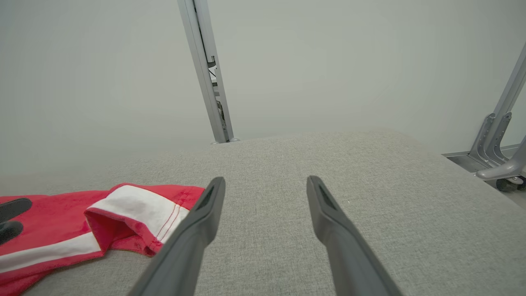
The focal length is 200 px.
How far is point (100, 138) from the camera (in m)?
0.67
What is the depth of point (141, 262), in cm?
18.6
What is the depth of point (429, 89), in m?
0.66
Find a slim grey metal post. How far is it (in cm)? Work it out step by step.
Pixel: (206, 70)
Endpoints: (196, 72), (220, 67)
Span in pixels = √((220 - 196)² + (72 - 67)²) = 25 px
True span ≈ 7.1 cm
Depth = focal length · true span / span in pixels = 200 · 7.1 / 25 = 56.8 cm
